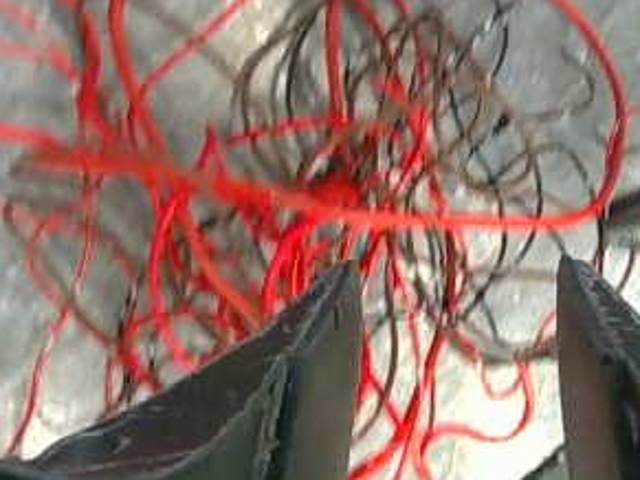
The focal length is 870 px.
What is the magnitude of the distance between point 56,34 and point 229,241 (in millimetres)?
71

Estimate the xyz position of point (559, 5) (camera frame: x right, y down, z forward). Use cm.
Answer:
(7.7, -7.6, 26.7)

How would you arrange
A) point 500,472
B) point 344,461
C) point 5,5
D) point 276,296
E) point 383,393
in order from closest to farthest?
point 344,461 < point 5,5 < point 276,296 < point 383,393 < point 500,472

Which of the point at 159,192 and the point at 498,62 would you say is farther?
the point at 498,62

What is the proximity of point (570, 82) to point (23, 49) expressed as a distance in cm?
16.4

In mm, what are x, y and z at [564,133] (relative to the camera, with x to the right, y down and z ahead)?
(81, -36, 279)

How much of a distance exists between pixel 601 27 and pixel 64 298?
184mm

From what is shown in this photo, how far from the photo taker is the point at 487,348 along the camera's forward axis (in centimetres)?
29.0

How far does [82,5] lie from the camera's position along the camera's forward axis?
22.6cm

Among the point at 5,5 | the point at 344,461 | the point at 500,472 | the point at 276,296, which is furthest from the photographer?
the point at 500,472

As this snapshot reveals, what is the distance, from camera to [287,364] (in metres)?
0.101

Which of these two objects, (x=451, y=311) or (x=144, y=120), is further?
(x=451, y=311)

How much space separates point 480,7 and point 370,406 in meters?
0.130

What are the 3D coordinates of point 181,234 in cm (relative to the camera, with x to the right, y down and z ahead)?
(-3.7, -0.2, 24.5)

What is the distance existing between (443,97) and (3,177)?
12.3 cm

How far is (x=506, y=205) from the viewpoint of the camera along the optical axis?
27.9cm

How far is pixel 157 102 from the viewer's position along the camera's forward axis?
0.779 ft

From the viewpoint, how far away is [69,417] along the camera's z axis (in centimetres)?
25.1

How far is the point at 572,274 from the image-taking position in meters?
0.135

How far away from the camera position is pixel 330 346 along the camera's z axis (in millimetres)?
112

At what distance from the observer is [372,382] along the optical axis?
0.276 m

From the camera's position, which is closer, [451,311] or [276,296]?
[276,296]

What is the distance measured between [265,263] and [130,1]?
3.15 inches
